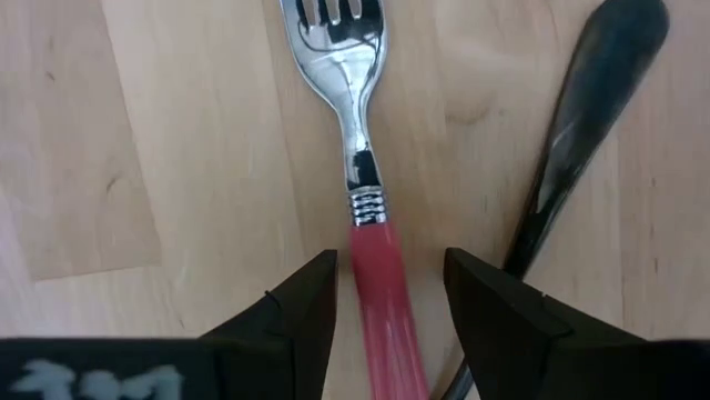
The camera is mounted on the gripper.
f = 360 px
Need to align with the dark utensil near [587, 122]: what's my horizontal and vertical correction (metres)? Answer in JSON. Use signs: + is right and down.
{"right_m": 0.054, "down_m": -0.041}

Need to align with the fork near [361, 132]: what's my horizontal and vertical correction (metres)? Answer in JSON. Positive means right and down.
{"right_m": -0.009, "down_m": -0.038}

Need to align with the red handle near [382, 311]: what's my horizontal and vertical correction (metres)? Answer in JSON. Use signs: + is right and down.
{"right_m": -0.003, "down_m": 0.012}

